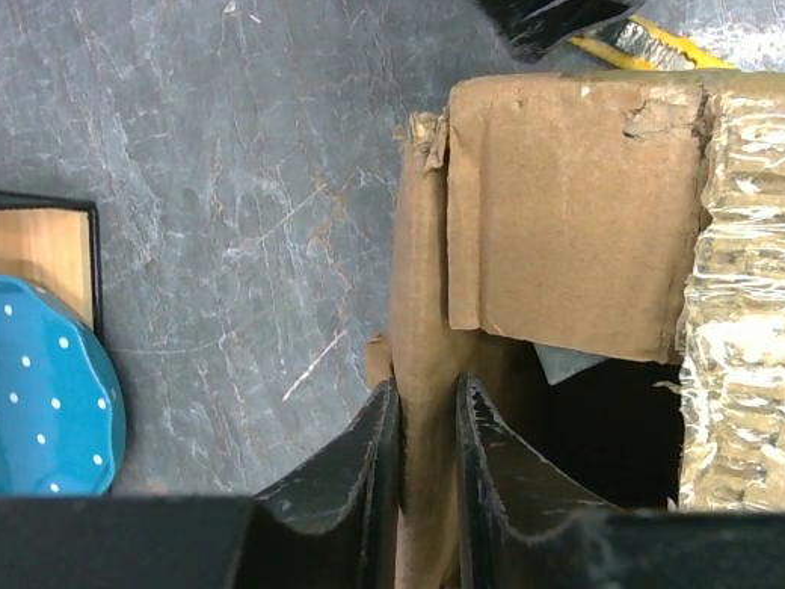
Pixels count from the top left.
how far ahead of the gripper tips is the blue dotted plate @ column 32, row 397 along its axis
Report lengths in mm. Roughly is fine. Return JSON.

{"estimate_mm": 137}

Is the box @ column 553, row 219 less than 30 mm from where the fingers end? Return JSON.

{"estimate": false}

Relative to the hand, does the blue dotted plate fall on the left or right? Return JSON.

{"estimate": "left"}

